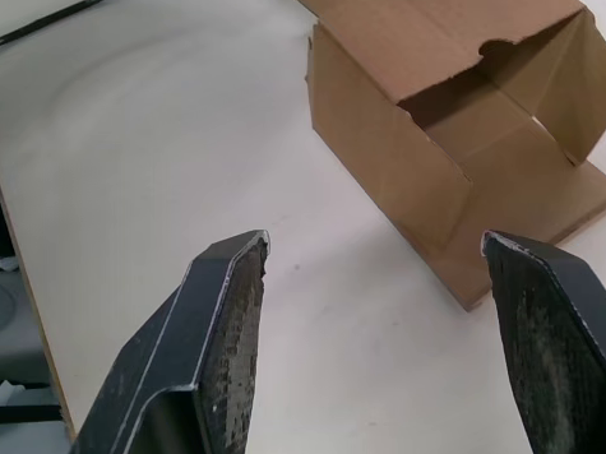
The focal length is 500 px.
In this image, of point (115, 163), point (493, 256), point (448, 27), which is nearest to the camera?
point (493, 256)

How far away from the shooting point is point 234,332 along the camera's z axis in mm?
75

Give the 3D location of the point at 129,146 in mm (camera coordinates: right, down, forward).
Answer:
(-97, -46, 287)

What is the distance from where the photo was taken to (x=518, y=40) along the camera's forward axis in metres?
0.20

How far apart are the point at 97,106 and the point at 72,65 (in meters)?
0.04

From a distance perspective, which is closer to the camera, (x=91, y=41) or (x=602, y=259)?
(x=602, y=259)

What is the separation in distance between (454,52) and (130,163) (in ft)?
0.59

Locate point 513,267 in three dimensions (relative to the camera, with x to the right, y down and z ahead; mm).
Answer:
(37, 7, 85)

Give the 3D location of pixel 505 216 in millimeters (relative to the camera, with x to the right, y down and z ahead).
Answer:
(97, -5, 234)

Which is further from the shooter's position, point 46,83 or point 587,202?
point 46,83

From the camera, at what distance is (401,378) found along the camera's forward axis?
20.4 cm

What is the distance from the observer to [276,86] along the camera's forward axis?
0.30 meters

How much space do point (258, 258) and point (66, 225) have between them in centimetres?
20.3

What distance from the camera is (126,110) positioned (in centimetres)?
30.1

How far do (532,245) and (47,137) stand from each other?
290 millimetres

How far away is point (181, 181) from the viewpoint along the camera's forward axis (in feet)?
0.89

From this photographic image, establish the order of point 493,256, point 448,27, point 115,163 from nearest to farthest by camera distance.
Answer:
point 493,256, point 448,27, point 115,163

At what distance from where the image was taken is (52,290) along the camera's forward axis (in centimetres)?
24.9

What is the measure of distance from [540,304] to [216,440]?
0.166 feet

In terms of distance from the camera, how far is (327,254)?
23.8cm

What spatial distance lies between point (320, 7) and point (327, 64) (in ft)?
0.08

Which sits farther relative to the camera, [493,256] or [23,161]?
[23,161]

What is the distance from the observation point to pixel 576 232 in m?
0.22
